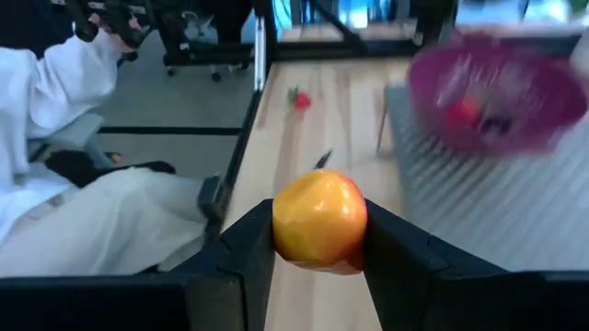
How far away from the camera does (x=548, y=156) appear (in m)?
0.30

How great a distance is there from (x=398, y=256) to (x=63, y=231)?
2.262 feet

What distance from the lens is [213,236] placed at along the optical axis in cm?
42.3

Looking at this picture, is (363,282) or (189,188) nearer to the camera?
(363,282)

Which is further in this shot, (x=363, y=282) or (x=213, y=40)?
(x=213, y=40)

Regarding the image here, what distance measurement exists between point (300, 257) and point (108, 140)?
7.139 ft

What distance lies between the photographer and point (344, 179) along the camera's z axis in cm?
9.5

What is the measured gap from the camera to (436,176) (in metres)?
0.30

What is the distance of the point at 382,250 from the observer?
81 mm

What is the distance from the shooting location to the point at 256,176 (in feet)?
1.62

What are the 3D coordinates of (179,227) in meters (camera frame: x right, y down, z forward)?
(-0.245, 0.139, 0.649)

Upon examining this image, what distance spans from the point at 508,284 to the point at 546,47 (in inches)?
32.95

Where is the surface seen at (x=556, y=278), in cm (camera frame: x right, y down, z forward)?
(3.1, 1.4, 3.5)

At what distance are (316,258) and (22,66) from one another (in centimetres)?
75.6

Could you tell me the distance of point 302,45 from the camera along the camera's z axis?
740 mm

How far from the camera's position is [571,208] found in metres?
0.26

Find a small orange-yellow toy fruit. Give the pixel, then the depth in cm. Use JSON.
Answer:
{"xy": [319, 219], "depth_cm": 8.5}
